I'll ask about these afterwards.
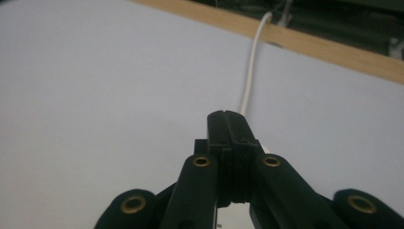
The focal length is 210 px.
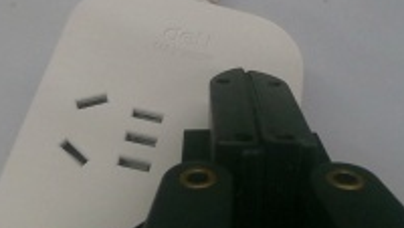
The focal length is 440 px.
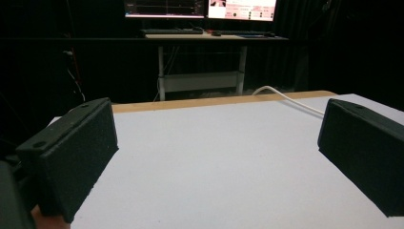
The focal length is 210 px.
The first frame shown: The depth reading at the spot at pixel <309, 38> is 39 centimeters.
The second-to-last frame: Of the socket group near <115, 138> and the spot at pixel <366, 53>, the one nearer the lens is the socket group near <115, 138>.
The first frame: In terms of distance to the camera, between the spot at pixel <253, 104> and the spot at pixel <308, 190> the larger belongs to the spot at pixel <253, 104>.
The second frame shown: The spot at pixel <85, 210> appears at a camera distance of 10 centimeters.
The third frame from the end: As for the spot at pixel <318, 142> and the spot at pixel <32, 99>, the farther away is the spot at pixel <32, 99>.
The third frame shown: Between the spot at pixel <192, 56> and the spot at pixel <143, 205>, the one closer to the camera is the spot at pixel <143, 205>.
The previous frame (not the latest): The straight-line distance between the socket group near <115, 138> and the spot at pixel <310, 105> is 8 centimeters.
